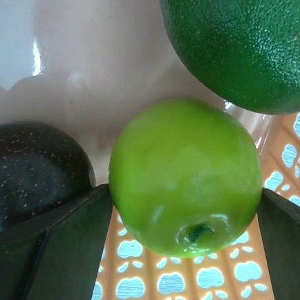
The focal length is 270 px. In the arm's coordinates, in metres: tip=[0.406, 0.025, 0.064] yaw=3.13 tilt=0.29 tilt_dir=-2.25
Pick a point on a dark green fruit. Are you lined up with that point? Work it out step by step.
Dark green fruit: pixel (270, 41)
Going straight down, the gripper lands at: (183, 191)
Gap right in the image ≈ 0.024 m
Gap up in the image ≈ 0.083 m
Image right, in the arm's axes = (cos(yaw), sin(yaw)) = (cos(3.13), sin(3.13)) = (-1.000, 0.012)
Image up, in the arm's axes = (-sin(yaw), cos(yaw)) = (-0.012, -1.000)
Move = gap right * image right + gap up * image up = 0.024 * (-1.000, 0.012) + 0.083 * (-0.012, -1.000) = (-0.025, -0.083) m
Target = tip + move = (0.406, 0.025) + (-0.025, -0.083) = (0.381, -0.058) m
Length of the move = sqrt((-0.025)^2 + (-0.083)^2) = 0.087 m
Lined up (within 0.02 m)? 0.087 >= 0.02, so no
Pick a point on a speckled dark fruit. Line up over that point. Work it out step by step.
Speckled dark fruit: pixel (22, 166)
Going straight down, the gripper lands at: (183, 191)
Gap right in the image ≈ -0.068 m
Gap up in the image ≈ 0.035 m
Image right, in the arm's axes = (cos(yaw), sin(yaw)) = (cos(3.13), sin(3.13)) = (-1.000, 0.012)
Image up, in the arm's axes = (-sin(yaw), cos(yaw)) = (-0.012, -1.000)
Move = gap right * image right + gap up * image up = -0.068 * (-1.000, 0.012) + 0.035 * (-0.012, -1.000) = (0.068, -0.036) m
Target = tip + move = (0.406, 0.025) + (0.068, -0.036) = (0.474, -0.011) m
Length of the move = sqrt(0.068^2 + (-0.036)^2) = 0.077 m
Already lined up (within 0.02 m)? 0.077 >= 0.02, so no
